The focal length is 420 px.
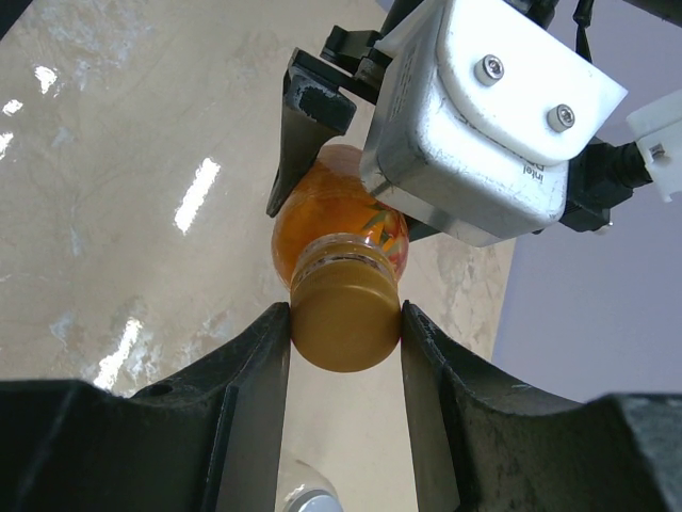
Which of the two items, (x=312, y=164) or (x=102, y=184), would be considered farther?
(x=102, y=184)

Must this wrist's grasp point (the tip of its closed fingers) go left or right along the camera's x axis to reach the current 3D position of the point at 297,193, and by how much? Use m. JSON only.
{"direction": "left", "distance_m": 0.021}

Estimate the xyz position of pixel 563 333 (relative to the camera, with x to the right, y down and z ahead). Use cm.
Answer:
(31.4, 10.4, 61.2)

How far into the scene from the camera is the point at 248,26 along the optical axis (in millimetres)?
471

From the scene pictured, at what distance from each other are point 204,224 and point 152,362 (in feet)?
0.459

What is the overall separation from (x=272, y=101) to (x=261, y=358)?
17.41 inches

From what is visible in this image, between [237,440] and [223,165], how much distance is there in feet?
1.326

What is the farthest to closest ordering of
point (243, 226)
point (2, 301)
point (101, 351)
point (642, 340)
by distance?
point (642, 340), point (243, 226), point (101, 351), point (2, 301)

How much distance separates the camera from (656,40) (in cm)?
55.9

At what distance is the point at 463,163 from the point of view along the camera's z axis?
3.16 inches

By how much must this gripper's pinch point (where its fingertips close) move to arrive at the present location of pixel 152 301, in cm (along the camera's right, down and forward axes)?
(-18.2, 1.8, 23.9)

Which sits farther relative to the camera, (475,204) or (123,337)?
(123,337)

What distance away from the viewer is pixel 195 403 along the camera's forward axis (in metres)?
0.061

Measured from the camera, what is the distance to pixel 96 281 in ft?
1.191

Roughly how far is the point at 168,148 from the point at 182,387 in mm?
388

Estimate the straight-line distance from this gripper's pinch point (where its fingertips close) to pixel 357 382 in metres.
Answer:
0.390

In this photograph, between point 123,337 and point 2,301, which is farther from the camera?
point 123,337

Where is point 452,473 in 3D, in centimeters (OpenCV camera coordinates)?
(1.9, 4.0, 7.9)

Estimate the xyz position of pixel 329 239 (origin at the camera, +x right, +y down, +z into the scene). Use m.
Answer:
(-0.008, -0.009, 0.159)

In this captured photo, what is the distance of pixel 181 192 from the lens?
412 mm

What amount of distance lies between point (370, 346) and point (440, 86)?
89 mm

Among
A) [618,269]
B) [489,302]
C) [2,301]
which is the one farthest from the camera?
[489,302]

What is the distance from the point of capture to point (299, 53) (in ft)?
0.560

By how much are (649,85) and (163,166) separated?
0.685 meters

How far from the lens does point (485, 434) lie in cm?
6.0

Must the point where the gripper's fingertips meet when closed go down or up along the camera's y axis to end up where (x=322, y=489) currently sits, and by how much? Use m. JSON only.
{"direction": "down", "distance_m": 0.169}

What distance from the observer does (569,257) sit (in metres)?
0.658
